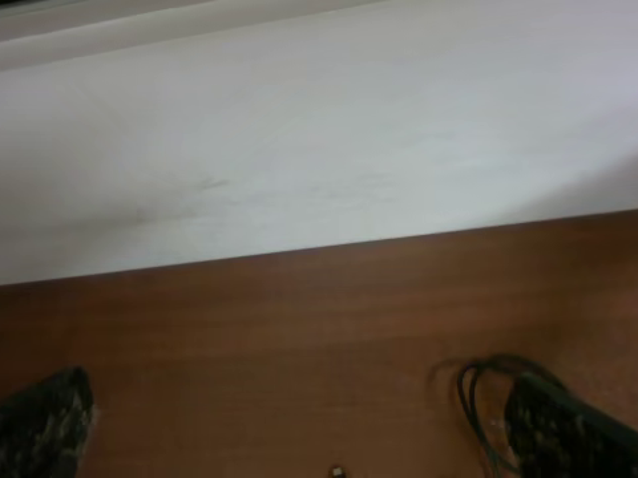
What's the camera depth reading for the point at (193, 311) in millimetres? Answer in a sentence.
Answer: From the lens, the point at (193, 311) is about 624 mm away.
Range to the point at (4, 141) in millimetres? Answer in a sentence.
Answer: Along the camera's viewing axis, the point at (4, 141) is 436 mm out.
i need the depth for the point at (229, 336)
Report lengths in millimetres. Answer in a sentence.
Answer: The distance from the camera to the point at (229, 336) is 597 mm.
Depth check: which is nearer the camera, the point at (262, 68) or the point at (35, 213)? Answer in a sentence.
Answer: From the camera's viewpoint, the closer of the point at (262, 68) and the point at (35, 213) is the point at (262, 68).
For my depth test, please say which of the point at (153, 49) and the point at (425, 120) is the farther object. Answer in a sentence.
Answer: Between the point at (153, 49) and the point at (425, 120), the more distant from the lens is the point at (425, 120).
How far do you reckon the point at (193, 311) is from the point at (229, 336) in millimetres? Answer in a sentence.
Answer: The direct distance between the point at (193, 311) and the point at (229, 336) works out to 71 mm.
